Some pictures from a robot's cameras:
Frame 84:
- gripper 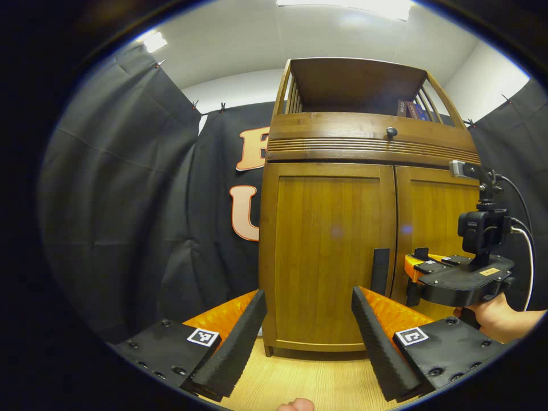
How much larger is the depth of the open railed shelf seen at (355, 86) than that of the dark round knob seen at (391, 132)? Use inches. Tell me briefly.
About 11.3 inches further away.
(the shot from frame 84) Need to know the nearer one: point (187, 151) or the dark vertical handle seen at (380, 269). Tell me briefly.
I'd say the dark vertical handle seen at (380, 269).
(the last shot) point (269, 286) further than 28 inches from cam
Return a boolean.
False
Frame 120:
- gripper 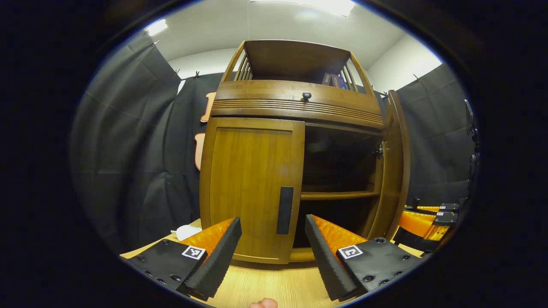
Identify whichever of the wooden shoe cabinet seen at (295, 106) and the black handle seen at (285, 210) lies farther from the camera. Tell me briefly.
That's the wooden shoe cabinet.
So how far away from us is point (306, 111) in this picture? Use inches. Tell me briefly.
It's about 14.5 inches away.
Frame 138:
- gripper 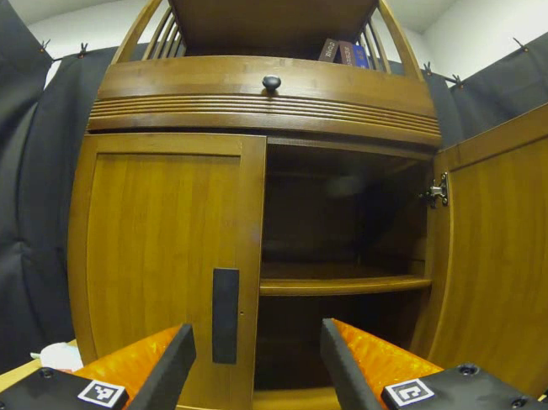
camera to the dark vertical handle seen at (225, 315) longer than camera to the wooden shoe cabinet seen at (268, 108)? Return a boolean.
False
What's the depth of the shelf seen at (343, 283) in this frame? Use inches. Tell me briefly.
I'd say 14.2 inches.
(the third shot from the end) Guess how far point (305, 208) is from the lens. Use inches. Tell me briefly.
The camera is 14.8 inches from point (305, 208).
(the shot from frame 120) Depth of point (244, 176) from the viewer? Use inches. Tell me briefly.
Roughly 14.3 inches.
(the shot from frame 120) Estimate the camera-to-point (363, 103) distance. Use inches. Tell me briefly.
It's roughly 14.1 inches from the lens.
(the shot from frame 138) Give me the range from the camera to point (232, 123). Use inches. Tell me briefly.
That's 14.0 inches.
